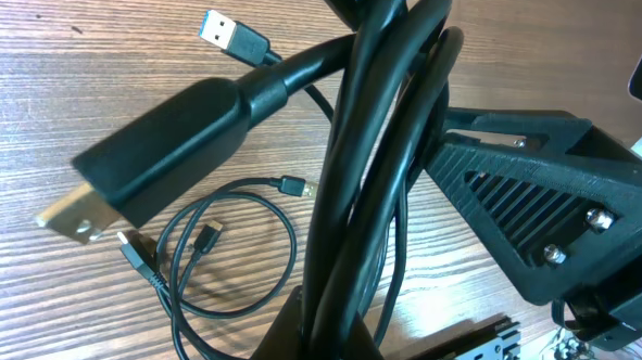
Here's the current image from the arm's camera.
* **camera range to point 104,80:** 26 cm
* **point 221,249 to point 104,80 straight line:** 16 cm
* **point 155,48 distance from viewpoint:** 27 cm
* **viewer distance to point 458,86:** 41 cm
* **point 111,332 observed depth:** 28 cm
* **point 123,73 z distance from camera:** 26 cm
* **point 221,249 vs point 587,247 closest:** Point 587,247
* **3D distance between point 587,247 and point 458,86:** 32 cm
